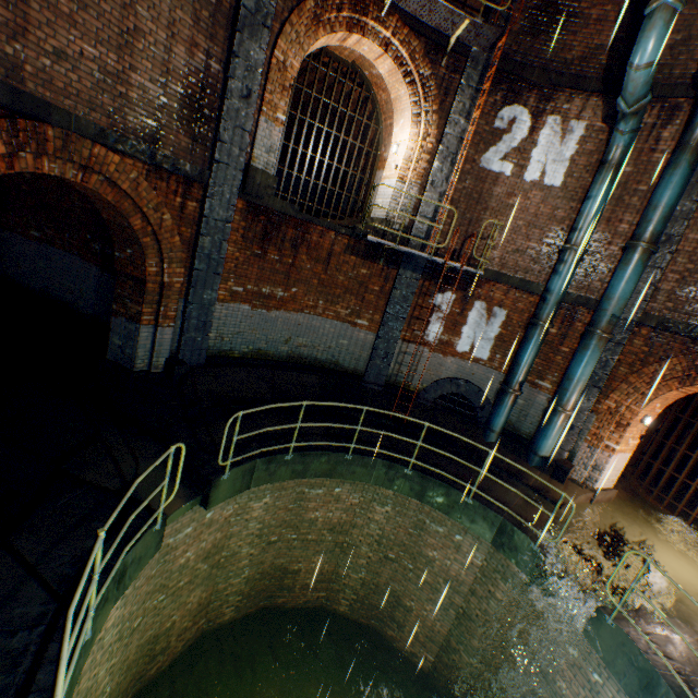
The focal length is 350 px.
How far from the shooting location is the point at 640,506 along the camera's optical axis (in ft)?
32.4

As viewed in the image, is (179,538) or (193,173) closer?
(179,538)

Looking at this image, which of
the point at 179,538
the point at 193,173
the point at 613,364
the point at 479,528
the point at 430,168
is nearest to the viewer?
the point at 179,538

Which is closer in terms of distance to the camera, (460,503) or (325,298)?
(460,503)

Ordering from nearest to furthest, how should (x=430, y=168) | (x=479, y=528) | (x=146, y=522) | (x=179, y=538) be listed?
(x=146, y=522) → (x=179, y=538) → (x=479, y=528) → (x=430, y=168)

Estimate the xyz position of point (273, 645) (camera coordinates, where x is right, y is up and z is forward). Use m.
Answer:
(-2.12, -8.27, 9.75)

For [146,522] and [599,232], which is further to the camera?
[599,232]

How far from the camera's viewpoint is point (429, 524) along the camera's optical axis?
28.0ft

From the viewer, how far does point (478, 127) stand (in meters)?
9.34

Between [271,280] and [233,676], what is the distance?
1093cm

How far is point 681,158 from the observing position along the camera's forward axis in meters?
7.61

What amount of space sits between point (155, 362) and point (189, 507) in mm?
3546

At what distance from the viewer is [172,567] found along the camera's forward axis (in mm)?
6395

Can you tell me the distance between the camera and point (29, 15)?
4461 millimetres

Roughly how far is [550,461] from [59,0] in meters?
13.2

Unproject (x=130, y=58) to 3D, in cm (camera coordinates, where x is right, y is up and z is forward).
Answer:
(-353, 470, 564)

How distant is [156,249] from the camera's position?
7160mm

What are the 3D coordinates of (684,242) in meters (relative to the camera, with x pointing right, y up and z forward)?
(7.69, 2.44, 8.00)

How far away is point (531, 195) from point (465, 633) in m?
11.1

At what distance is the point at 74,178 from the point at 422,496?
9052 mm

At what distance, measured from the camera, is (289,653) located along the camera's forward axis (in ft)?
32.9

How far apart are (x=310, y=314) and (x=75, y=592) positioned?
26.5ft

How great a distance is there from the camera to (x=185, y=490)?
6.10 meters
